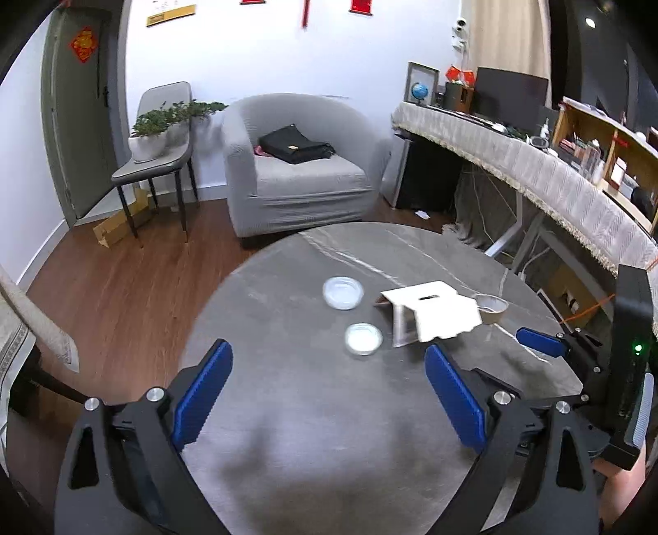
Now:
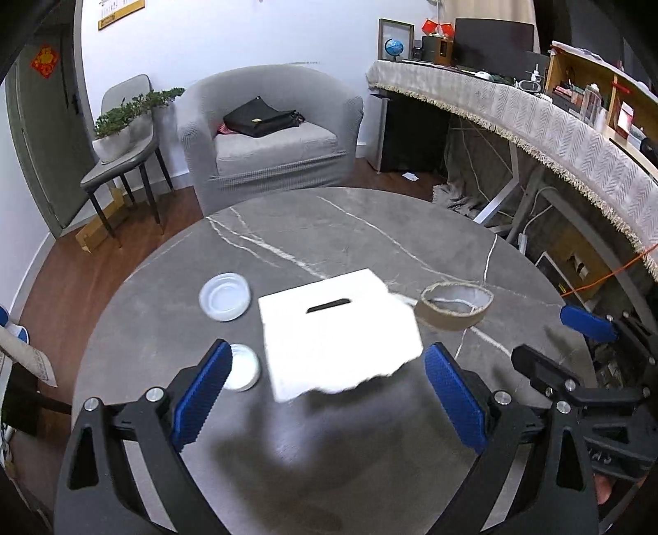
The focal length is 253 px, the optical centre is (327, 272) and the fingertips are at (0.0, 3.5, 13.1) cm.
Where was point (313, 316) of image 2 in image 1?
[425, 301]
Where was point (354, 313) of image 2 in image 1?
[446, 301]
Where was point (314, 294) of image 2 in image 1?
[416, 291]
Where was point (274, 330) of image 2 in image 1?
[408, 307]
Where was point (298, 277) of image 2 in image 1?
[388, 284]
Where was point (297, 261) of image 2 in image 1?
[384, 274]
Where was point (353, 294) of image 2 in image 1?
[439, 293]
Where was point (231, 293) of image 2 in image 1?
[346, 290]
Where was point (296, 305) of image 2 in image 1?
[409, 296]
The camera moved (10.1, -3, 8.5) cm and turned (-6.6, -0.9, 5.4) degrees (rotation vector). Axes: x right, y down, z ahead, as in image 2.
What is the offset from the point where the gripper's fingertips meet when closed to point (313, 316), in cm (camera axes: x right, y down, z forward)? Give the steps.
Match in image 1: (425, 301)
Lens distortion: too large to triangulate
Depth by eye ≈ 12.9 cm
Right of the camera = (x - centre x) * depth / focal length = (313 - 327) * 12.9 / 253 = -0.7 cm
Down from the camera = (y - centre y) * depth / focal length = (316 - 272) * 12.9 / 253 = 2.2 cm
From the fingertips = (right, down, depth) - fingertips = (-0.7, 2.2, 12.9) - (0.0, 3.5, 13.1) = (-0.7, -1.3, -0.2) cm
Between the fingers? maybe
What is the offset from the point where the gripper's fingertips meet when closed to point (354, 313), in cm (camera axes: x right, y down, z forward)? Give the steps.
Match in image 1: (446, 301)
Lens distortion: too large to triangulate
Depth by eye ≈ 12.8 cm
Right of the camera = (x - centre x) * depth / focal length = (354 - 327) * 12.8 / 253 = 1.4 cm
Down from the camera = (y - centre y) * depth / focal length = (313 - 272) * 12.8 / 253 = 2.1 cm
From the fingertips = (right, down, depth) - fingertips = (1.4, 2.1, 12.8) - (0.0, 3.5, 13.1) = (1.4, -1.4, -0.3) cm
Between the fingers? maybe
